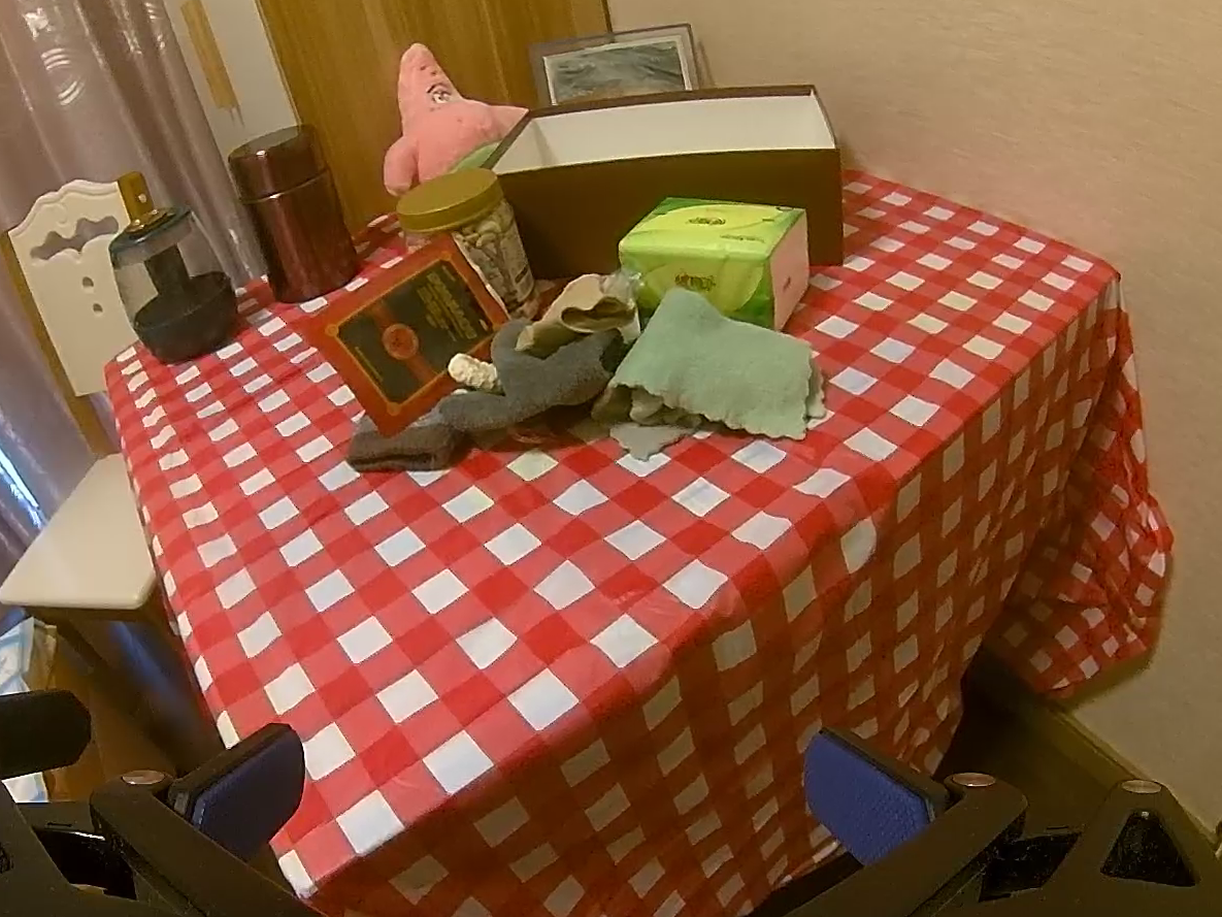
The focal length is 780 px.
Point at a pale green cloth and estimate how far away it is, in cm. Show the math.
Location: (713, 366)
Endpoints: (627, 354), (818, 371)
Size in pixels = sqrt((818 - 627)**2 + (371 - 354)**2) = 192 px
Physical size ~ 13.3 cm
Depth = focal length * physical size / size in pixels = 780 * 13.3 / 192 = 54.0 cm
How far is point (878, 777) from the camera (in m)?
0.10
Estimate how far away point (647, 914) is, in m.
0.52
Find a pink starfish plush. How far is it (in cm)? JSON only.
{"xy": [443, 125], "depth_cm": 82.7}
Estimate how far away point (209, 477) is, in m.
0.61
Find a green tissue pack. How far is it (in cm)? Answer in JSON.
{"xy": [741, 255], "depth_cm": 53.8}
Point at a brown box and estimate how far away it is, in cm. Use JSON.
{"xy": [582, 171], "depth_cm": 63.6}
